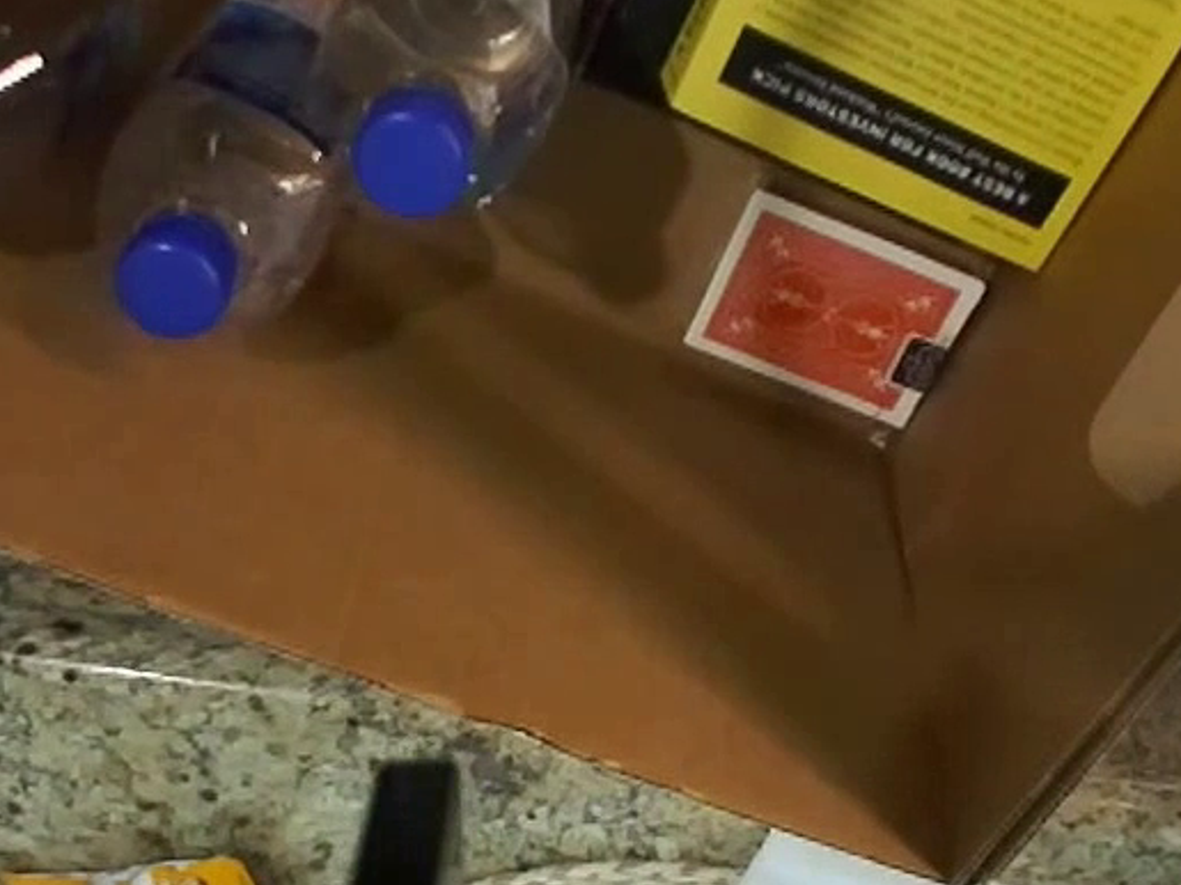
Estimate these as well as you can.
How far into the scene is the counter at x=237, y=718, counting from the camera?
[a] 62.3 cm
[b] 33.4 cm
[a] 62.3 cm
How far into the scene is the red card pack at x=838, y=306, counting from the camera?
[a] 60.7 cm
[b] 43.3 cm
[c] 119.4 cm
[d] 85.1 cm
[a] 60.7 cm
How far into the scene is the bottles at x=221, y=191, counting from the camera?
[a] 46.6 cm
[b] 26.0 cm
[a] 46.6 cm
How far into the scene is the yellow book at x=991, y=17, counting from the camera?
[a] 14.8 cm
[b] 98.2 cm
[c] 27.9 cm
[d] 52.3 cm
[d] 52.3 cm
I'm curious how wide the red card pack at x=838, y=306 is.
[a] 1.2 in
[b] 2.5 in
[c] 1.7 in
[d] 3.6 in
[b] 2.5 in
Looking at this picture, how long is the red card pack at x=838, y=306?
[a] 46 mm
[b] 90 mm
[b] 90 mm
